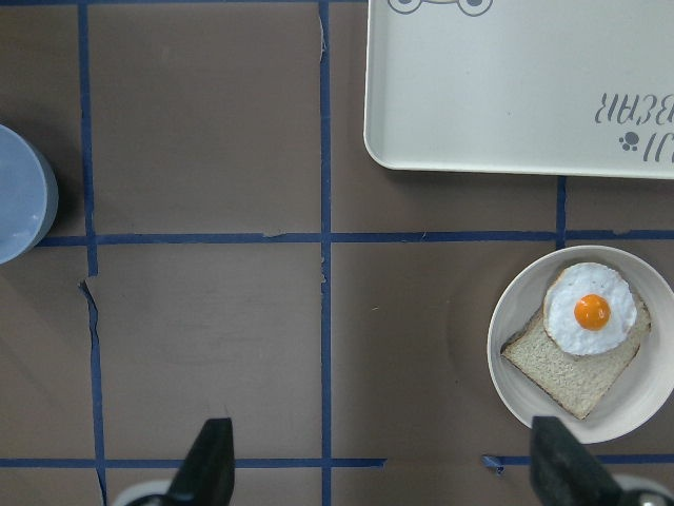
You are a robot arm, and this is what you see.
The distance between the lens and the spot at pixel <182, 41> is 19 in.
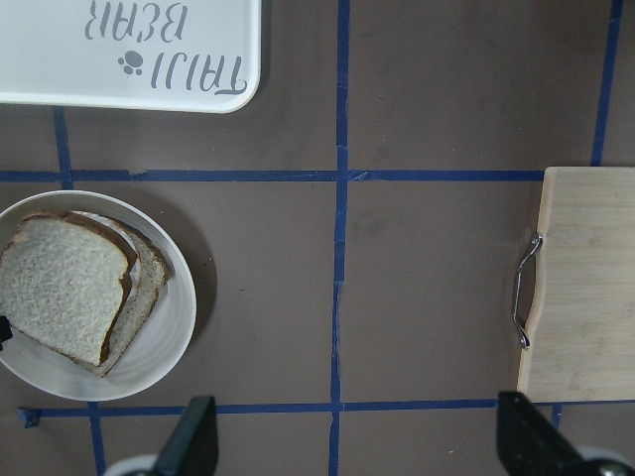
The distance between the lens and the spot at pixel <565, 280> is 17 in.
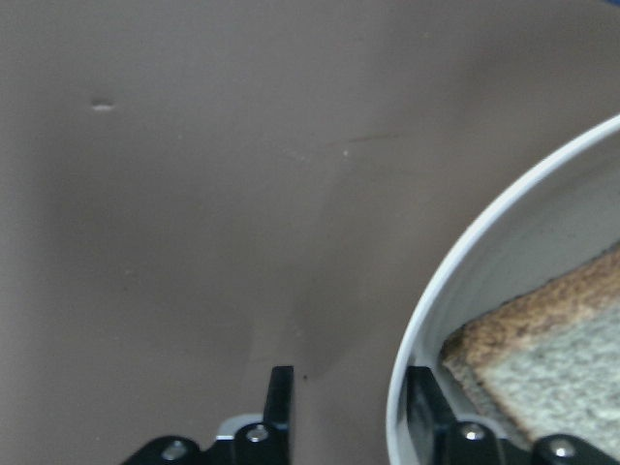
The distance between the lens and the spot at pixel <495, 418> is 6 in.
